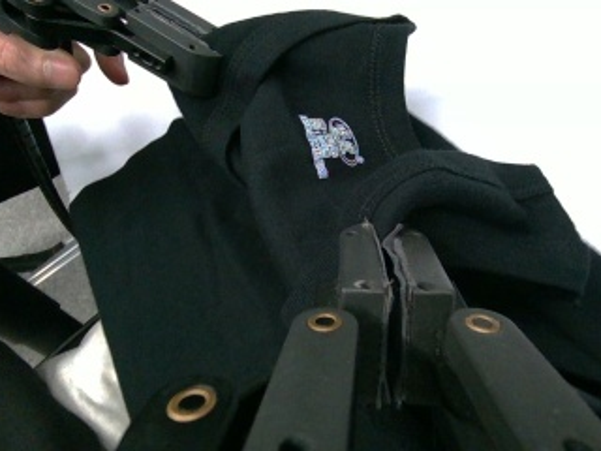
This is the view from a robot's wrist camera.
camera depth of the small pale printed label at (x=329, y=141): 17 cm
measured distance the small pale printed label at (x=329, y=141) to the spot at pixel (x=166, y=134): 17 cm
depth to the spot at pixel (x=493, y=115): 21 cm
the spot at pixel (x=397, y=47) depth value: 18 cm
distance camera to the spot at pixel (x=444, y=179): 10 cm
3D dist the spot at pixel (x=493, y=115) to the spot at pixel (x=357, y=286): 18 cm
